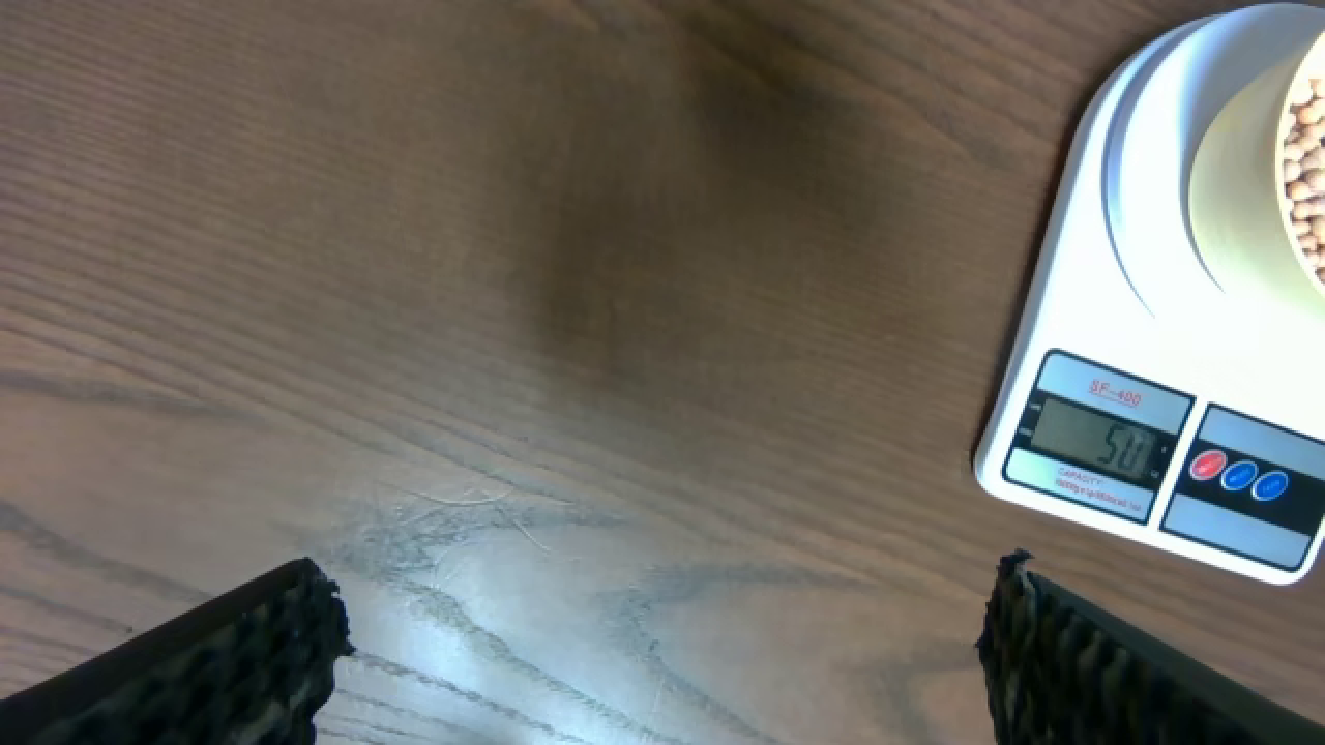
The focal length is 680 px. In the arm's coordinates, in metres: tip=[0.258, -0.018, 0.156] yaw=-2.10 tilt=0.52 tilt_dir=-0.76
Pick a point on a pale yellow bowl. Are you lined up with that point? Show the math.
Pale yellow bowl: pixel (1257, 265)
Spot straight below the gripper: (608, 480)
Offset right in the image ~ 0.219 m
Offset up in the image ~ 0.081 m
Image right, in the arm's axes = (cos(yaw), sin(yaw)) = (cos(-2.10), sin(-2.10)) = (-0.505, -0.863)
Image up, in the arm's axes = (-sin(yaw), cos(yaw)) = (0.863, -0.505)
Move = offset right * image right + offset up * image up = 0.219 * (-0.505, -0.863) + 0.081 * (0.863, -0.505) = (-0.041, -0.230) m
Goal = tip + move = (0.258, -0.018) + (-0.041, -0.230) = (0.217, -0.248) m
Distance to move = sqrt((-0.041)**2 + (-0.230)**2) = 0.234 m
Lined up (within 0.02 m)? 0.234 >= 0.02, so no
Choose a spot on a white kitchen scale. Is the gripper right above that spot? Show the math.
White kitchen scale: pixel (1156, 431)
Spot straight below the gripper: (608, 480)
Offset right in the image ~ 0.217 m
Offset up in the image ~ 0.021 m
Image right, in the arm's axes = (cos(yaw), sin(yaw)) = (cos(-2.10), sin(-2.10)) = (-0.505, -0.863)
Image up, in the arm's axes = (-sin(yaw), cos(yaw)) = (0.863, -0.505)
Move = offset right * image right + offset up * image up = 0.217 * (-0.505, -0.863) + 0.021 * (0.863, -0.505) = (-0.091, -0.198) m
Goal = tip + move = (0.258, -0.018) + (-0.091, -0.198) = (0.167, -0.216) m
Distance to move = sqrt((-0.091)**2 + (-0.198)**2) = 0.218 m
Lined up (within 0.02 m)? 0.218 >= 0.02, so no
